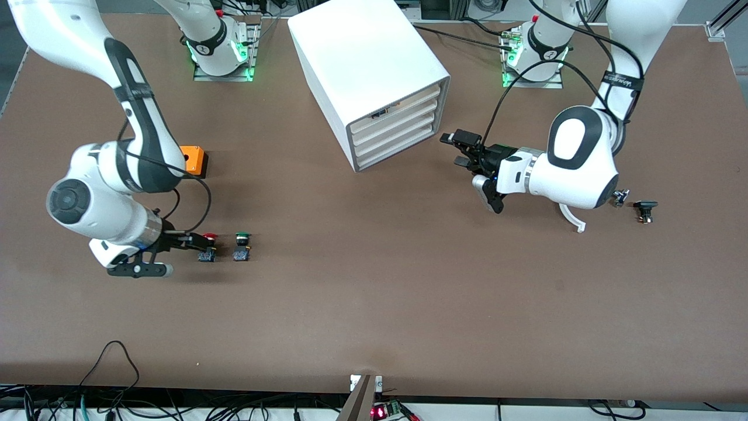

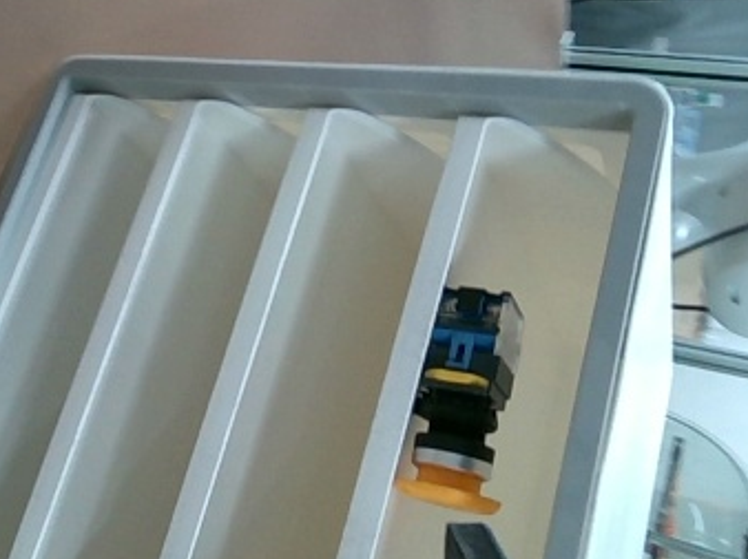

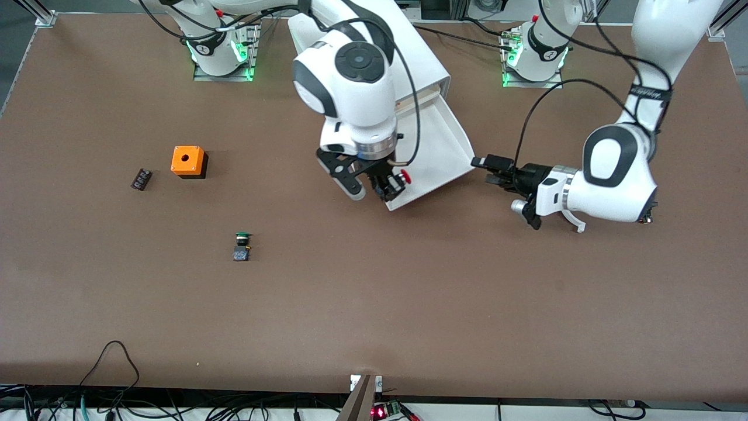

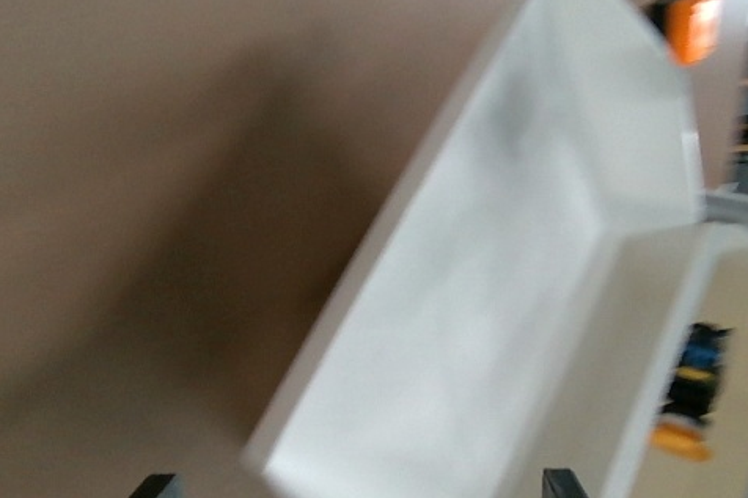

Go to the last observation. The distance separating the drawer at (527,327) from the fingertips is 23.7 cm.
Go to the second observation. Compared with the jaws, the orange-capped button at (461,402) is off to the right.
